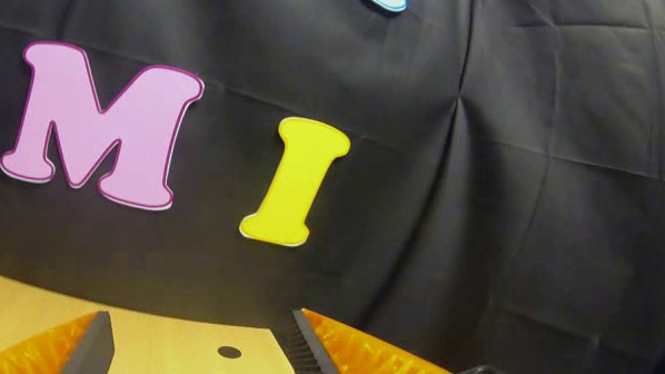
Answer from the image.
Report the depth value at the surface at [293, 240]. Use millimeters. Just the number.
866
Does the surface at [496, 180] fall at a range of less than 1400 mm from the camera? Write 1 for yes and 0 for no.
1
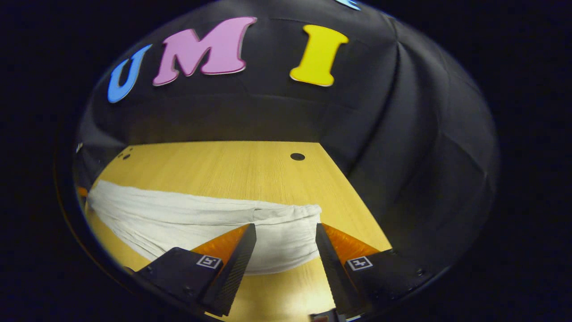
Report the depth value at the surface at [374, 74]. Use millimeters. Just the number.
441
Does the surface at [250, 141] fall at a range of less than 300 mm from the camera? Write 1 for yes and 0 for no.
0
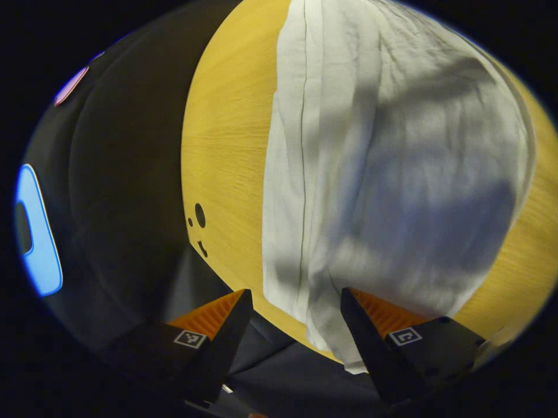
Report the depth value at the surface at [283, 74]. Use millimeters. Just the number.
135
Does the surface at [241, 83] fall at a range of less than 100 mm from the camera? Write 1 for yes and 0 for no.
0
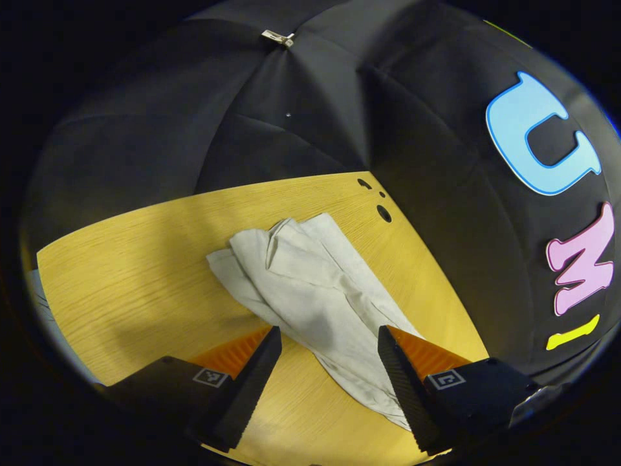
Report the depth value at the surface at [259, 362]. Use millimeters. Just the number.
87
Does the surface at [278, 134] fall at a range of less than 1000 mm from the camera? Write 1 for yes and 0 for no.
1
